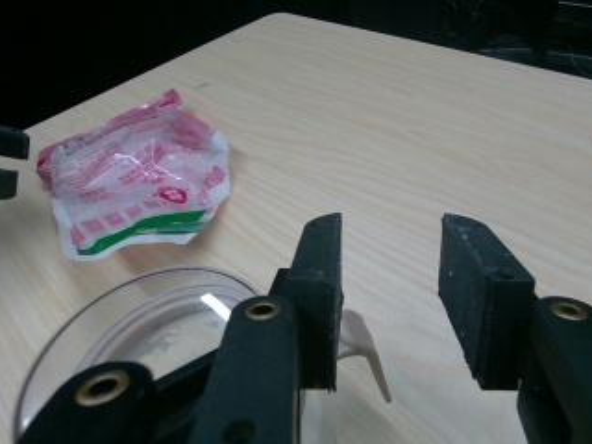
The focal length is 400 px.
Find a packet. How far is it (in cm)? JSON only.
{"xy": [134, 174], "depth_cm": 32.6}
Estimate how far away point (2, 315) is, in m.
0.277
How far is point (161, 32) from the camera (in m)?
1.107
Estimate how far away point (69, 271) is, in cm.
30.0
